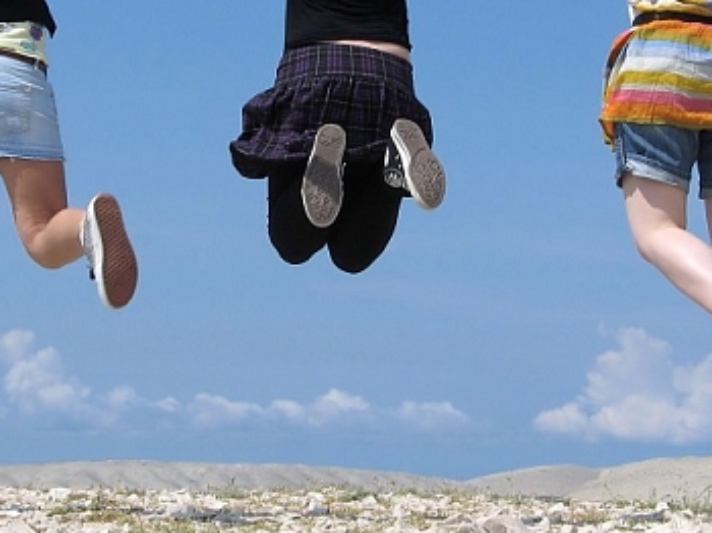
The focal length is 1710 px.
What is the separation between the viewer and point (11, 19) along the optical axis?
751 centimetres

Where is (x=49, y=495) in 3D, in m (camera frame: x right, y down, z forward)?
(-1.73, 1.29, 9.89)

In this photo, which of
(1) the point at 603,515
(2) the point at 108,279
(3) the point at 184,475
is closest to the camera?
(2) the point at 108,279

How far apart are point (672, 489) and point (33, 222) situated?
7.18m

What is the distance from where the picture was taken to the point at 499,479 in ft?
49.0

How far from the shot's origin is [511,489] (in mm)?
14062

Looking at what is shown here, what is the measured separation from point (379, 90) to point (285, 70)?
475 millimetres

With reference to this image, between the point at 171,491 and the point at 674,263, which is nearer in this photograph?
the point at 674,263

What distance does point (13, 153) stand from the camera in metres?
7.47

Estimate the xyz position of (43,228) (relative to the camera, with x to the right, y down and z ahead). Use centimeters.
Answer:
(-134, -16, 744)

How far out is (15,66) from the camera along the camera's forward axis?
7.43 metres

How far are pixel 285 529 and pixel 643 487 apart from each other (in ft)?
21.1

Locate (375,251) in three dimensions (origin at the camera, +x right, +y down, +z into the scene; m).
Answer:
(0.09, -0.07, 7.77)

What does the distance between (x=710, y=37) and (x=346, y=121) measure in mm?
1620

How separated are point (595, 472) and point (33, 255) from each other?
28.8 ft

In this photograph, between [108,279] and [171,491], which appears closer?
[108,279]

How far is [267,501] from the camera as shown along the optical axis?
9635 millimetres

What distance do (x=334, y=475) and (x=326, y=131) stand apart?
7.05 metres

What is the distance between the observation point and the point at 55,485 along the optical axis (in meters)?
12.6

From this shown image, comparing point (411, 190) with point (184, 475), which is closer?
point (411, 190)

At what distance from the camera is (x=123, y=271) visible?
7.04 meters

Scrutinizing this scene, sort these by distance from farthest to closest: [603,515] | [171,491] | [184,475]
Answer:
[184,475]
[171,491]
[603,515]

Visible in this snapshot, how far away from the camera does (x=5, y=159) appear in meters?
7.49
